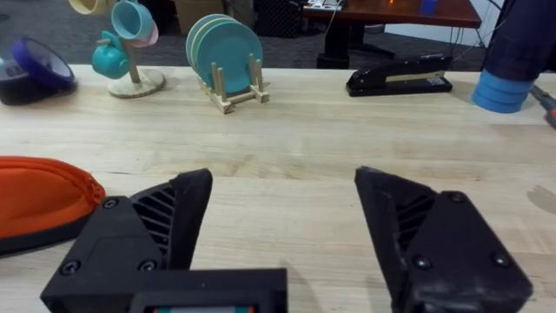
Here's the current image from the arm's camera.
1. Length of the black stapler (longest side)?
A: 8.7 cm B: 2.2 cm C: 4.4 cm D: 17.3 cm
D
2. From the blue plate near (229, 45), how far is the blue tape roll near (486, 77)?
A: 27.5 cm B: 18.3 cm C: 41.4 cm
C
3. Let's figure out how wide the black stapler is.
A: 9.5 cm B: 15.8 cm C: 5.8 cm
C
